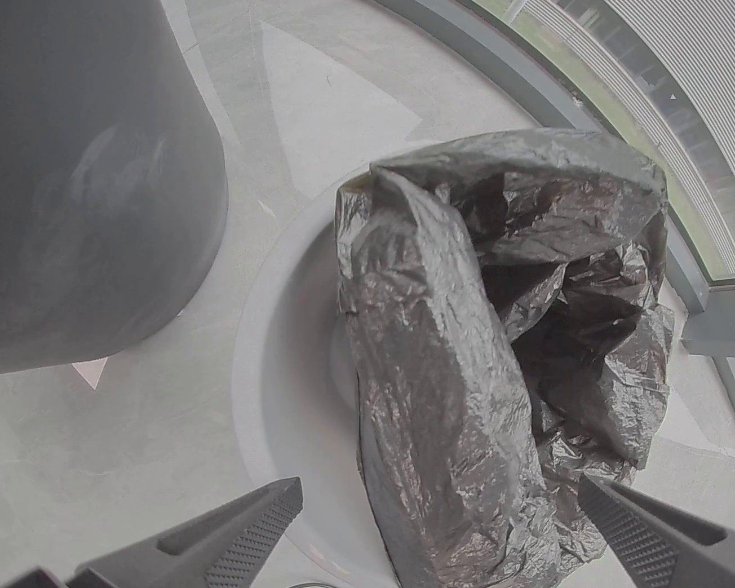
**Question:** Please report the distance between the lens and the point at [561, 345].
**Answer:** approximately 7.0 inches

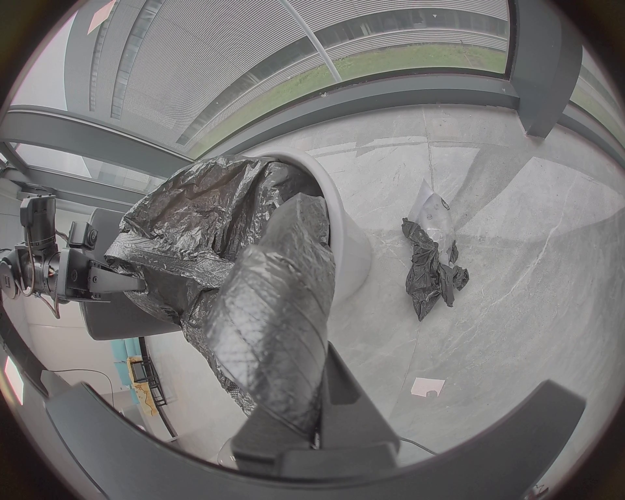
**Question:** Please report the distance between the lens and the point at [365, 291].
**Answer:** approximately 13.2 inches

